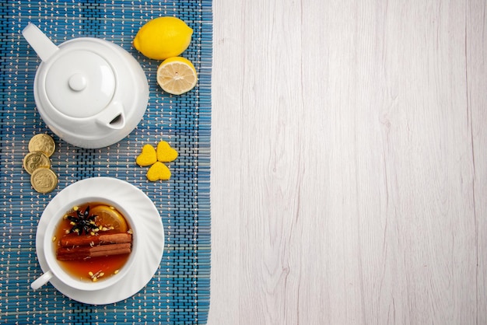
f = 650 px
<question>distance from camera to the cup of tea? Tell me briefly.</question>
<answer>About 29 inches.</answer>
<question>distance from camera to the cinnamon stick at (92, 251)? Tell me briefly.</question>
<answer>About 29 inches.</answer>
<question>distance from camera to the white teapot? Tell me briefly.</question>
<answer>About 27 inches.</answer>
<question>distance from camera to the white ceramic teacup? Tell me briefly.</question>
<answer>About 28 inches.</answer>
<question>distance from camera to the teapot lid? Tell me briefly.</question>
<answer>About 27 inches.</answer>
